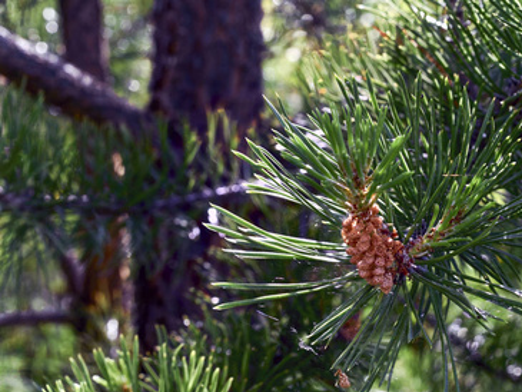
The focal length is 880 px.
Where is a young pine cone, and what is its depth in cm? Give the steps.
Position in the image: (372, 248)
Opposite edges: (358, 213), (388, 292)
Size in pixels = sqrt((388 - 358)**2 + (292 - 213)**2) = 85 px
Actual size ~ 3.2 cm
Distance from the camera = focal length * actual size / size in pixels = 880 * 3.2 / 85 = 33.1 cm
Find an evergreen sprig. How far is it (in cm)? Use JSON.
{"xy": [414, 205], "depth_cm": 36.3}
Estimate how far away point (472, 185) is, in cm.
32.3
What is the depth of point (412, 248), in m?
0.34
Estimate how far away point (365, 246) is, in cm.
33.1
